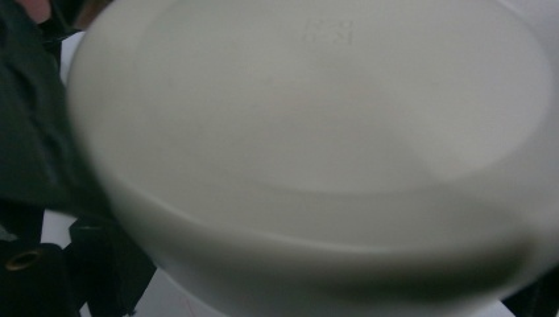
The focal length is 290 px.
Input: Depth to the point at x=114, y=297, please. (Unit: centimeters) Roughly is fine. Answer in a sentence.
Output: The point at x=114, y=297 is at a depth of 6 cm.
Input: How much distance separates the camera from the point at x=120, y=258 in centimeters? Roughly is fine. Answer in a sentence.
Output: From the viewpoint of this photo, the point at x=120, y=258 is 6 cm away.
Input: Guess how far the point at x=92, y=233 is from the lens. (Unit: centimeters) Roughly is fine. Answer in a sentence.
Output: The range from the camera to the point at x=92, y=233 is 6 cm.
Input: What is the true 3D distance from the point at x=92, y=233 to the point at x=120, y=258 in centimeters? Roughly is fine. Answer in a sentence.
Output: The point at x=92, y=233 and the point at x=120, y=258 sit about 1 cm from each other.
